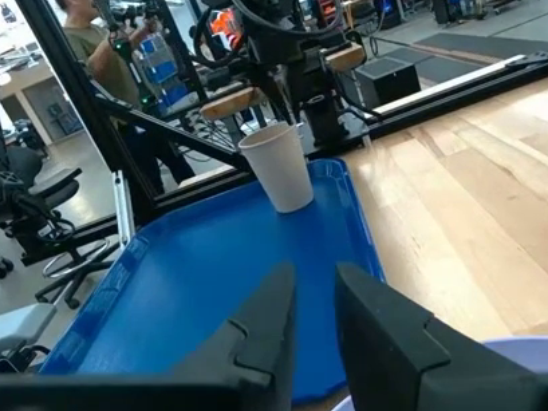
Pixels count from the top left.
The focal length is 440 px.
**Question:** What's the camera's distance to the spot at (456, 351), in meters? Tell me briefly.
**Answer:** Looks like 0.06 metres.

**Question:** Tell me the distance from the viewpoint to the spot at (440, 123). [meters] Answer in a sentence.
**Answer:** It's roughly 0.66 metres from the lens.

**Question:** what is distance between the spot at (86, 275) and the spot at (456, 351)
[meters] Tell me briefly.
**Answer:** About 2.94 metres apart.

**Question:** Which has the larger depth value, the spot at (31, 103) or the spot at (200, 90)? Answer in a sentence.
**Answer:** It's the spot at (31, 103).

